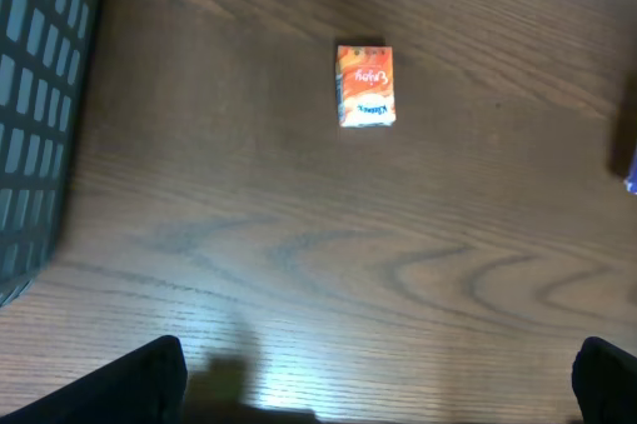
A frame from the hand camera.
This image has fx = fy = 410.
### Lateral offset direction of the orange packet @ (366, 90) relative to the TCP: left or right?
Left

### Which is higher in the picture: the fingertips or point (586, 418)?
The fingertips

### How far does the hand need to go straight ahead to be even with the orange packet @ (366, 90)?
13.1 in

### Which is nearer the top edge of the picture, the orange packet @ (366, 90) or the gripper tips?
The orange packet @ (366, 90)

